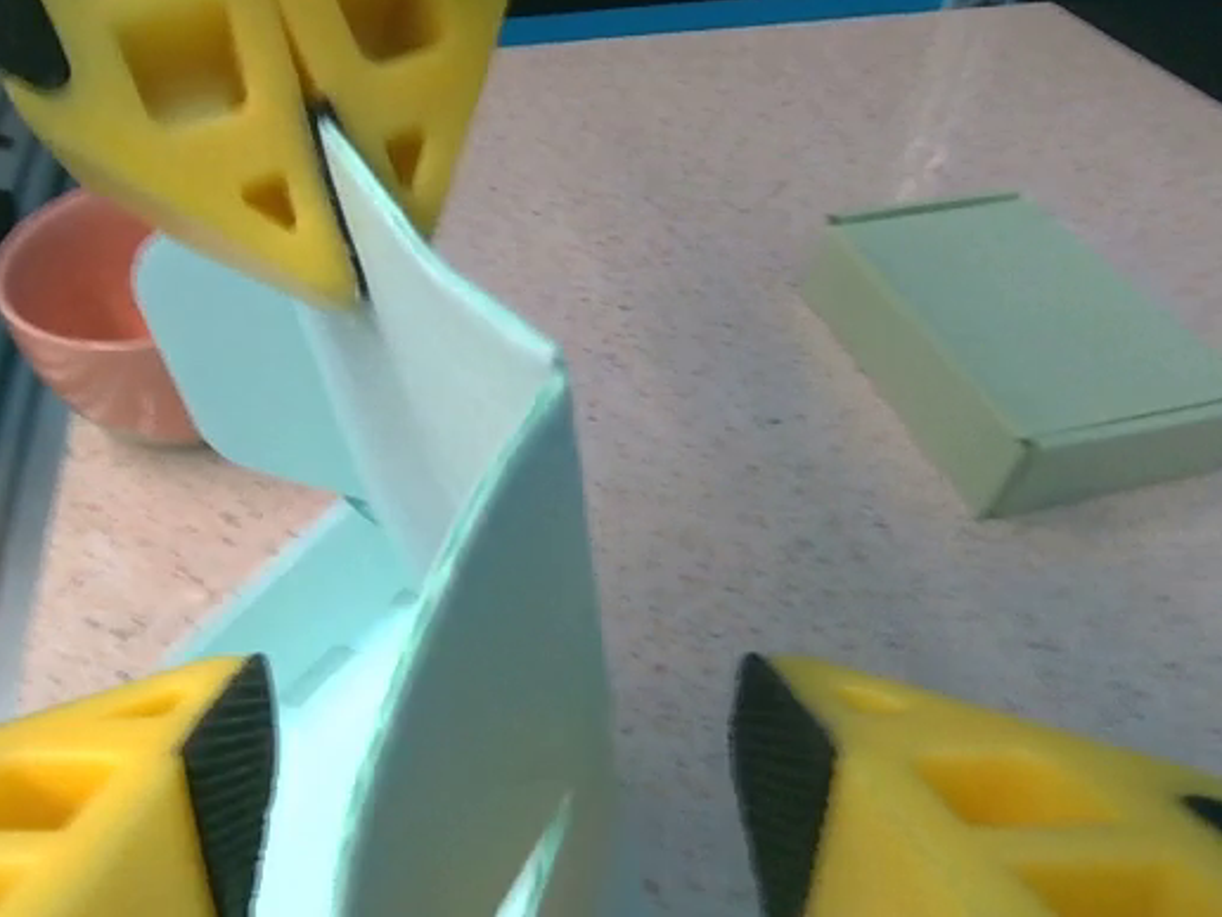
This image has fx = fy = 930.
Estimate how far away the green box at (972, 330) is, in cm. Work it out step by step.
True span ≈ 16.6 cm
Edge pixels: (836, 218), (1153, 480)
Apparent span = √((1153 − 836)² + (480 − 218)²) = 411 px
Distance = focal length × true span ÷ apparent span = 930 × 16.6 ÷ 411 = 37.6 cm
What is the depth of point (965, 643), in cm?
31.6
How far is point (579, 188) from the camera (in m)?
0.53
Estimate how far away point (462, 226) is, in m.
0.51
